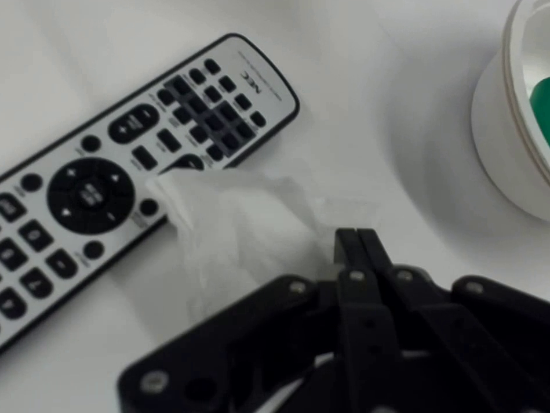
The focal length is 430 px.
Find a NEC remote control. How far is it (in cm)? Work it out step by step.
Pixel: (4, 256)
Endpoints: (25, 160), (108, 266)
Span in pixels = sqrt((108 - 25)**2 + (266 - 160)**2) = 135 px
Real span ~ 4.9 cm
Depth = focal length * real span / span in pixels = 430 * 4.9 / 135 = 15.6 cm
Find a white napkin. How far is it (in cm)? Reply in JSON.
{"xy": [254, 225], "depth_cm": 17.4}
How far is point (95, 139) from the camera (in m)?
0.164
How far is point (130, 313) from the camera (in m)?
0.173
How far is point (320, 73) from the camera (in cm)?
23.4
